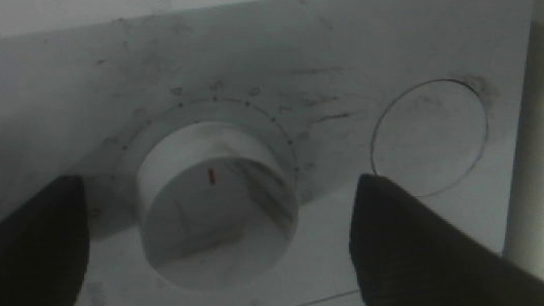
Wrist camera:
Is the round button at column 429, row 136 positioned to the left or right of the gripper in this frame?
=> right
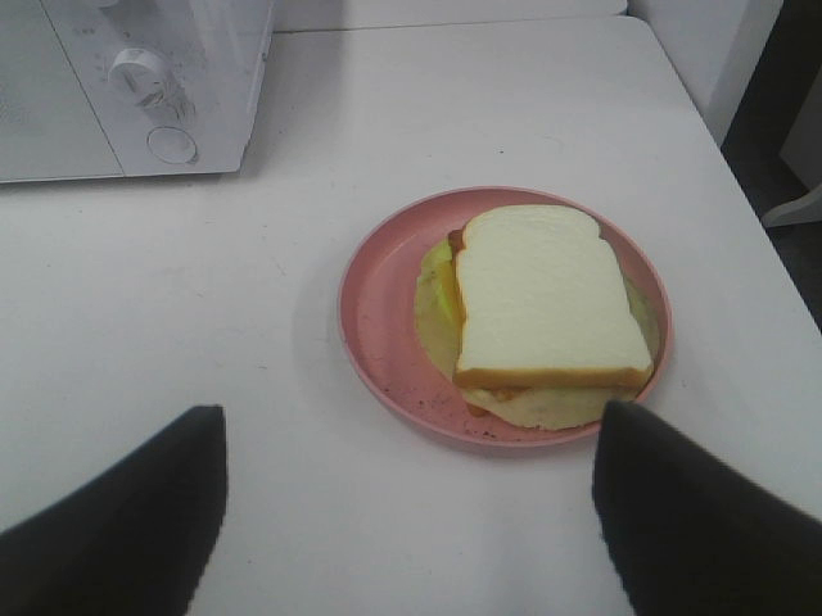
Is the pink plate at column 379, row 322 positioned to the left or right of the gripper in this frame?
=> left
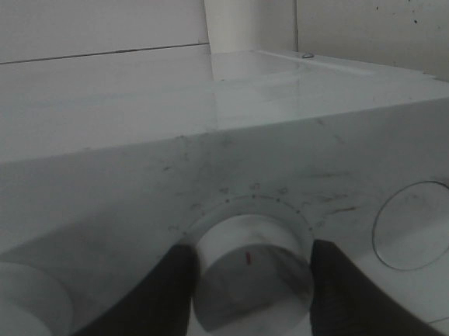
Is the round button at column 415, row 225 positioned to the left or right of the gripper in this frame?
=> right
